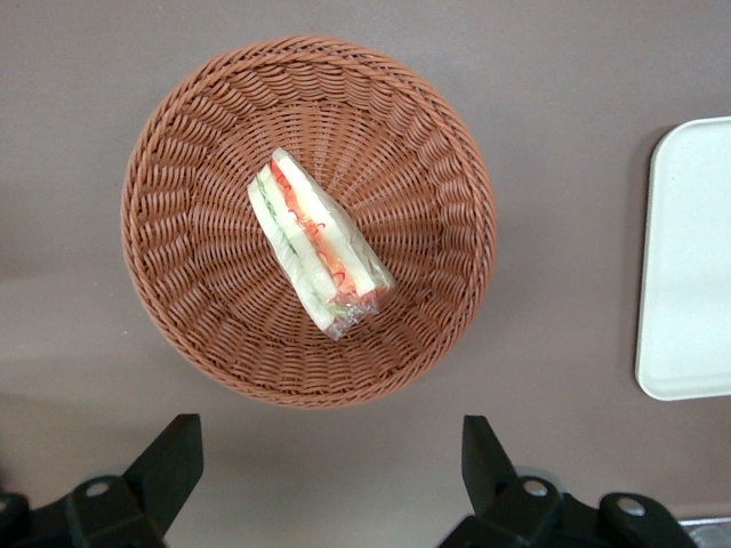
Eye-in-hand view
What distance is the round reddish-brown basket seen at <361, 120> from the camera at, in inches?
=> about 14.1 inches
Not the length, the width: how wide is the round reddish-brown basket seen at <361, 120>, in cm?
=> about 28.8 centimetres
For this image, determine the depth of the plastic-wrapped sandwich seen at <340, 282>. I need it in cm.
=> about 28.4 centimetres
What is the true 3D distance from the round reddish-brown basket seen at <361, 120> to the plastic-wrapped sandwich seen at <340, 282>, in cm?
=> about 15.2 centimetres
